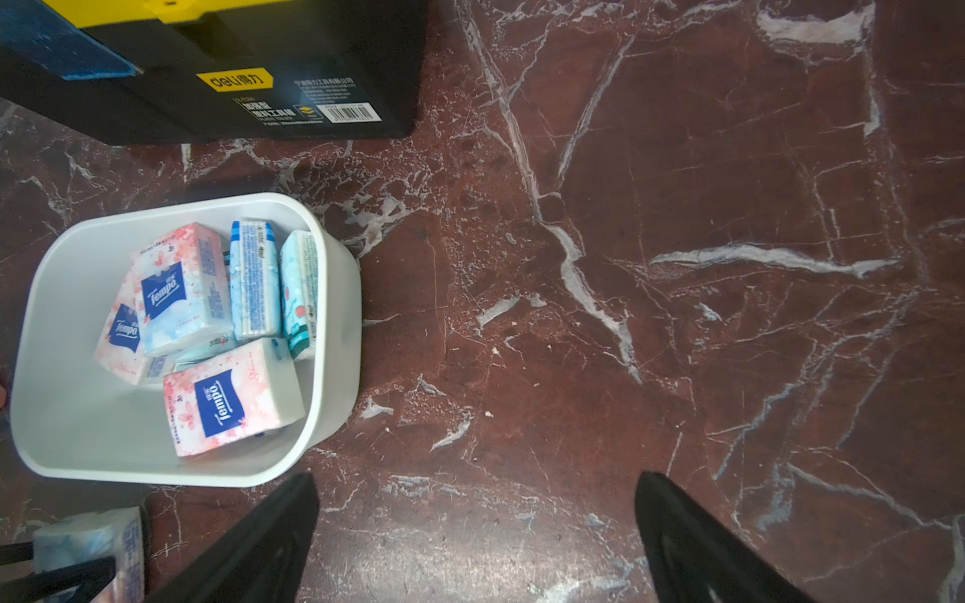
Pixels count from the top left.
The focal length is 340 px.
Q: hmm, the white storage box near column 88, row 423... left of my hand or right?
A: left
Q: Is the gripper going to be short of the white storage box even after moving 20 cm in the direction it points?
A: no
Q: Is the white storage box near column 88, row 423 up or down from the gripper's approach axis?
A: down
